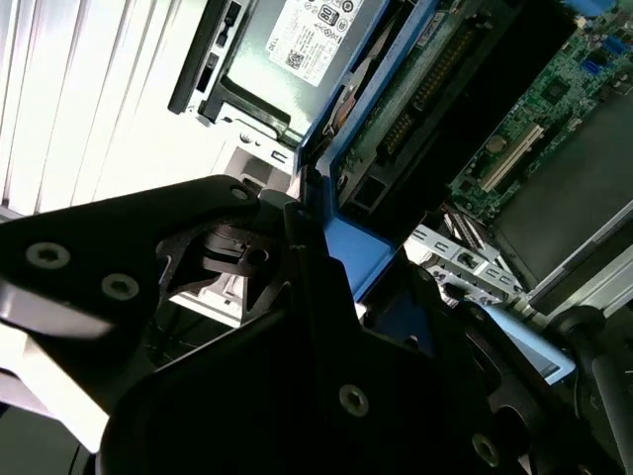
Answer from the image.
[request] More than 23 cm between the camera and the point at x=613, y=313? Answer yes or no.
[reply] yes
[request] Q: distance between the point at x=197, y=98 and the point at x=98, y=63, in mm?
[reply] 232 mm
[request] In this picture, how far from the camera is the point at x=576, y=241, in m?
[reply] 0.329 m
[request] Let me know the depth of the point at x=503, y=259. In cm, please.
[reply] 40.7 cm
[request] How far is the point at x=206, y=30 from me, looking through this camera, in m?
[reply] 0.243 m
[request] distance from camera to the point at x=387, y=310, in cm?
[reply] 12.6 cm
